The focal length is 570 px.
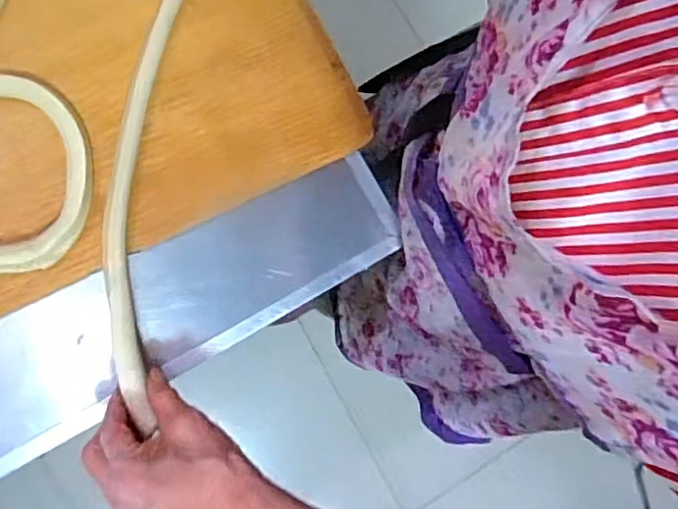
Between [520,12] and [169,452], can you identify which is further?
[169,452]

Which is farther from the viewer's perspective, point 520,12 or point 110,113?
point 110,113

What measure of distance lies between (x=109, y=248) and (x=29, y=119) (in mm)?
130

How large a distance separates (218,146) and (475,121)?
0.867 ft

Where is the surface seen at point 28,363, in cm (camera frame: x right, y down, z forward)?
(-24.7, 8.7, 43.4)

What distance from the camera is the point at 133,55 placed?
1.496 feet

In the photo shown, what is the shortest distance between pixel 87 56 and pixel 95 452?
0.314m

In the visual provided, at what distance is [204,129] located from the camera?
472 mm

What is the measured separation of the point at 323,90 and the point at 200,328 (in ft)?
0.763

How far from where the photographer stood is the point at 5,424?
426 mm

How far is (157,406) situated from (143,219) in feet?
0.489

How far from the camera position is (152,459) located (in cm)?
36.0

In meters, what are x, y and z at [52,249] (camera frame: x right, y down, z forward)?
(-0.226, -0.003, 0.420)

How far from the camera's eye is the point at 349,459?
1.414m

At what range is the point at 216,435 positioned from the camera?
0.384 metres

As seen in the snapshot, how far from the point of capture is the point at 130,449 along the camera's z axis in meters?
0.361

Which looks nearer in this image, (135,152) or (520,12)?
(520,12)

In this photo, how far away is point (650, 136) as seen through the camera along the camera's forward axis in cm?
22.2

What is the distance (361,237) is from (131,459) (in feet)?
0.838

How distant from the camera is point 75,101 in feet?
1.456

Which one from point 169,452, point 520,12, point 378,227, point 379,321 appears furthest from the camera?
point 379,321

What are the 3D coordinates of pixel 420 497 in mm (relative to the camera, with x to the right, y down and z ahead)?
(160, 519, 1396)

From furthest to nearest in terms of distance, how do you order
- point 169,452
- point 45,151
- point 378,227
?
point 378,227 > point 45,151 > point 169,452
